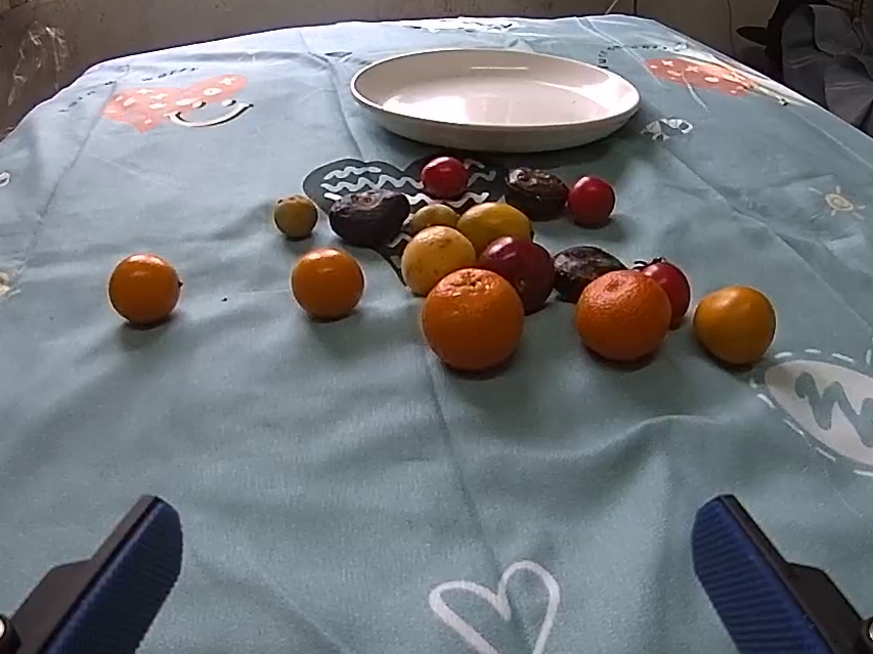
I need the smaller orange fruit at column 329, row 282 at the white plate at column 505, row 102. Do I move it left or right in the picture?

Right.

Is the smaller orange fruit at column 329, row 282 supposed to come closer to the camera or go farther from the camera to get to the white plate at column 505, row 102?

Farther.

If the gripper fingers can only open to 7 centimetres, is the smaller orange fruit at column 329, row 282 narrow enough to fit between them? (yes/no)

Yes.

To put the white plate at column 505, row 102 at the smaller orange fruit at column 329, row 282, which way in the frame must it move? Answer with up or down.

Down.

